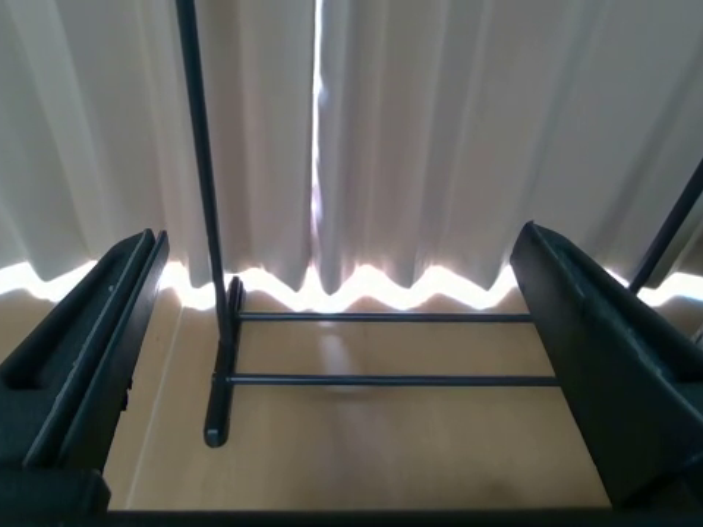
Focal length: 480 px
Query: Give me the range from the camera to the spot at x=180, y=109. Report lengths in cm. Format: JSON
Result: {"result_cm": 82.6}
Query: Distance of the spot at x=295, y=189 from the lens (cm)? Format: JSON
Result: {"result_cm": 95.7}
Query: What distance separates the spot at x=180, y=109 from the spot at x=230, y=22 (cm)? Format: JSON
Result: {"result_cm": 16.8}
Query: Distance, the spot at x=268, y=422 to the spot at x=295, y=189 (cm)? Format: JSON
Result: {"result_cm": 45.2}
